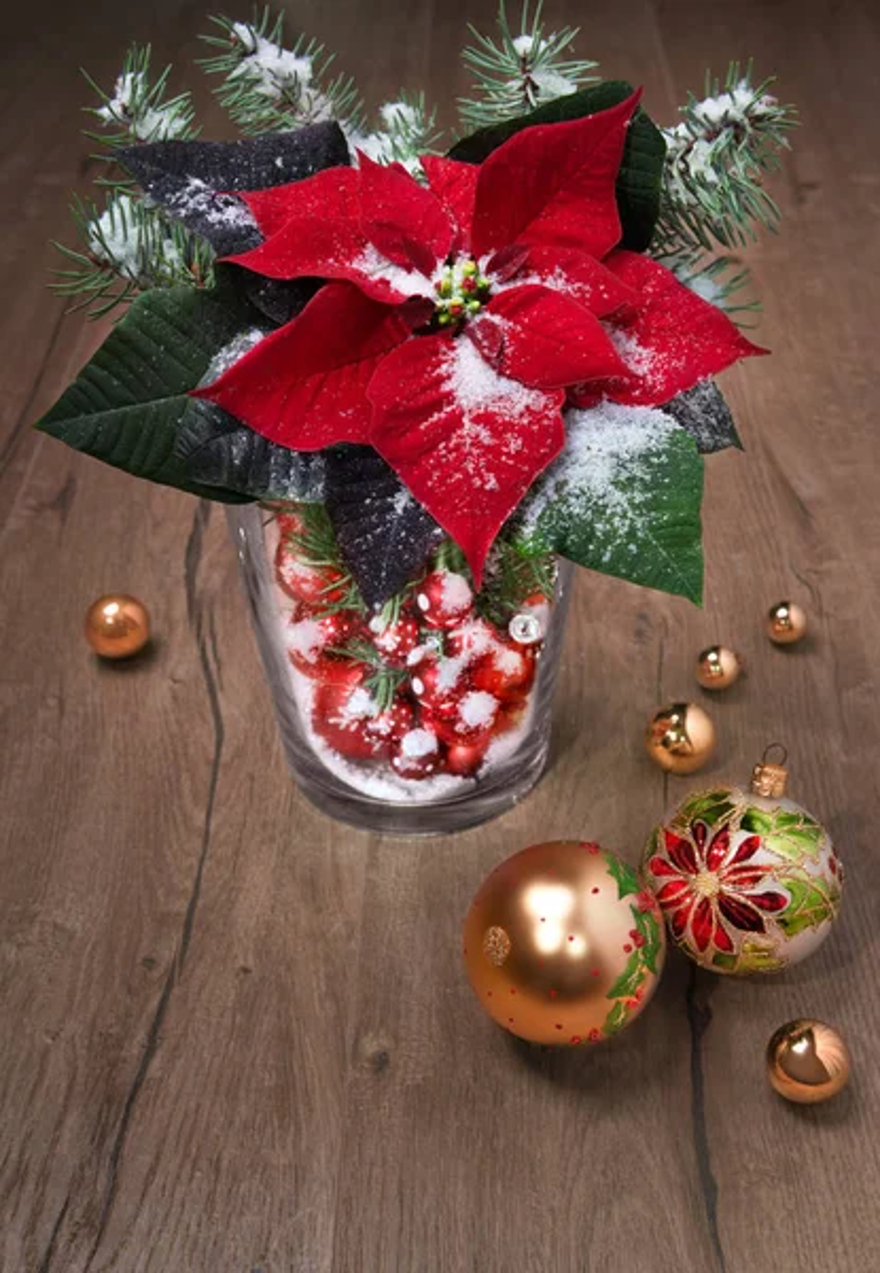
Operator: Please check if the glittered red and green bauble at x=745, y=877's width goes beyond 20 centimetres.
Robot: no
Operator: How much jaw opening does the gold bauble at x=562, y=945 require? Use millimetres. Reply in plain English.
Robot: Width-wise, the gold bauble at x=562, y=945 comes in at 80 millimetres.
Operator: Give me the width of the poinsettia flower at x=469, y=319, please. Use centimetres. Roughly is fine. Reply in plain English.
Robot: The poinsettia flower at x=469, y=319 is approximately 20 centimetres in width.
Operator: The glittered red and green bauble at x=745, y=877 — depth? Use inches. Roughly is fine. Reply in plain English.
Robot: In this image, the depth of the glittered red and green bauble at x=745, y=877 is roughly 36 inches.
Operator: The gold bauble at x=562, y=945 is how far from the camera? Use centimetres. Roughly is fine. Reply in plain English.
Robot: The gold bauble at x=562, y=945 appears at a camera distance of 90 centimetres.
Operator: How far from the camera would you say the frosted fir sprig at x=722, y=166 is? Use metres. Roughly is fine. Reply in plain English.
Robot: The camera sees the frosted fir sprig at x=722, y=166 at a depth of 0.91 metres.
